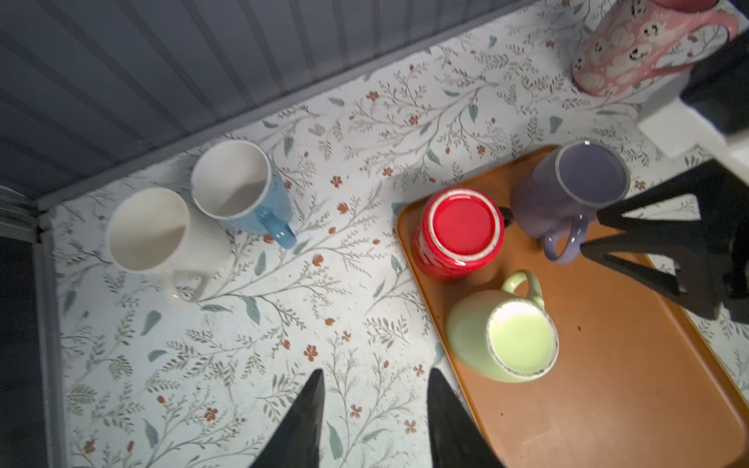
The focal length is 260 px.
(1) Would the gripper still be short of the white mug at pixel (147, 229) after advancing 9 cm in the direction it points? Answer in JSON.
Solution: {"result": true}
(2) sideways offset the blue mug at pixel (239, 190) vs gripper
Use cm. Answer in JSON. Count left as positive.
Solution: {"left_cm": 16.4}
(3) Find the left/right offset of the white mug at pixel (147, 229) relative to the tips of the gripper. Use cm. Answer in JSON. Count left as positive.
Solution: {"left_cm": 24.7}
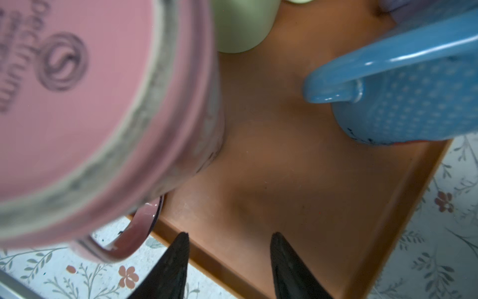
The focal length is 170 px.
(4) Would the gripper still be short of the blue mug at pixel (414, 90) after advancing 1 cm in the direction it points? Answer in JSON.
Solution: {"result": true}
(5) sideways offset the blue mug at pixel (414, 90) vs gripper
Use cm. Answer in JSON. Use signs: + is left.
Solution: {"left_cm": -9.9}
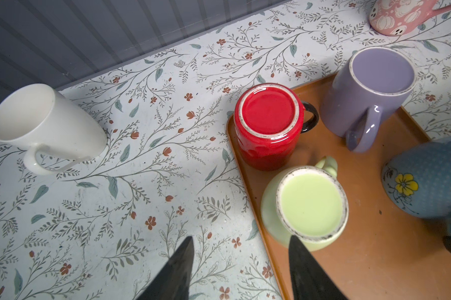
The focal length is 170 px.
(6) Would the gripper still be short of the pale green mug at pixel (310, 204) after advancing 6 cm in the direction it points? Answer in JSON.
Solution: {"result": false}
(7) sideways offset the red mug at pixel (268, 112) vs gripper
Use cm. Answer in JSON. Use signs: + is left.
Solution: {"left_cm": -3.5}
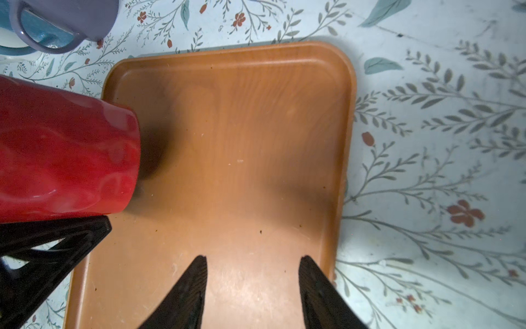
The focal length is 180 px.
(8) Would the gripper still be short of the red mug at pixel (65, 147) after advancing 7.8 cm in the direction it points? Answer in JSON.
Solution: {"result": false}
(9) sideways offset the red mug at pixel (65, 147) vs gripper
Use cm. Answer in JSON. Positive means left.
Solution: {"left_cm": 11.6}
